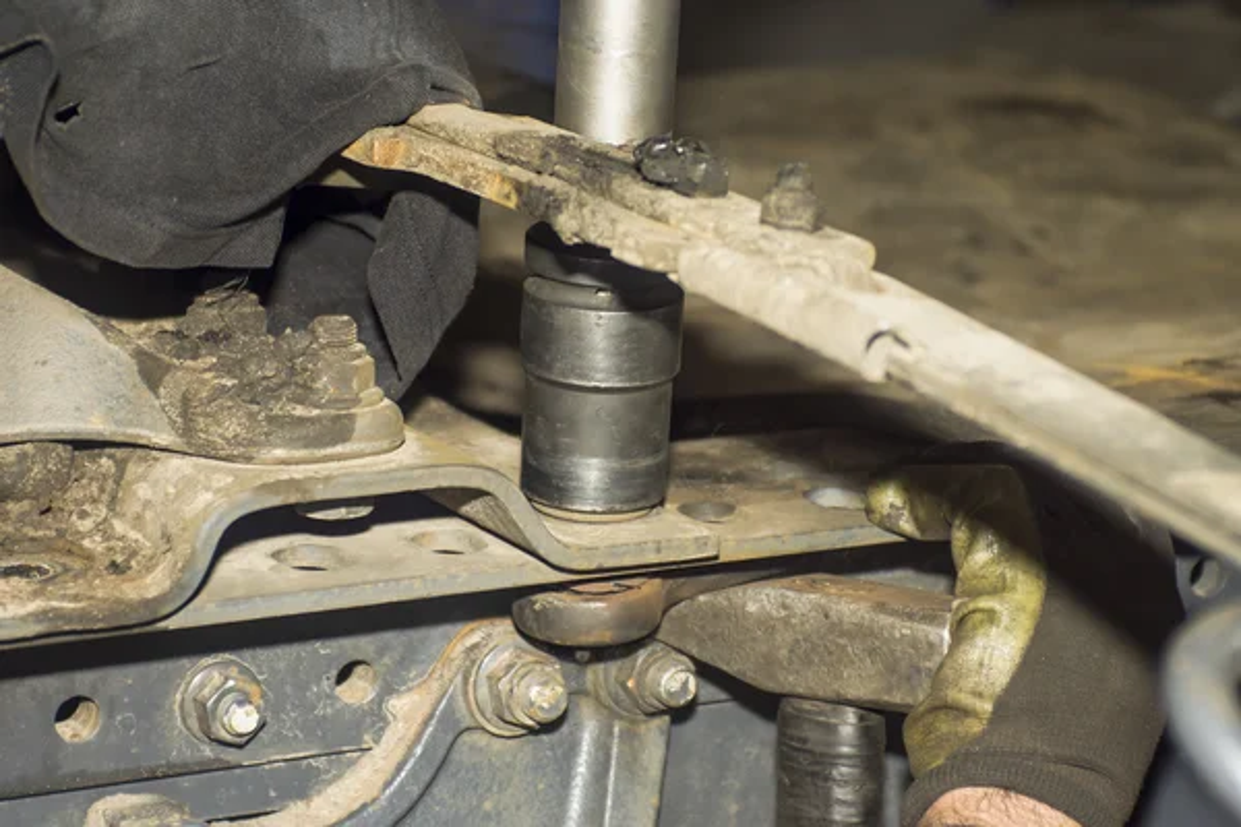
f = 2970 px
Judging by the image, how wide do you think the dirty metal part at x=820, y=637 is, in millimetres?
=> Probably around 49 mm.
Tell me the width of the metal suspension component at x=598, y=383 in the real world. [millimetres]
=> I'd put it at 55 mm.
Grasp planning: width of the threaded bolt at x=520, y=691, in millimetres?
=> 36 mm or so.
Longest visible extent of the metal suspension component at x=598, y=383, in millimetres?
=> My estimate is 99 mm.
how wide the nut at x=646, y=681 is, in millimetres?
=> My estimate is 27 mm.
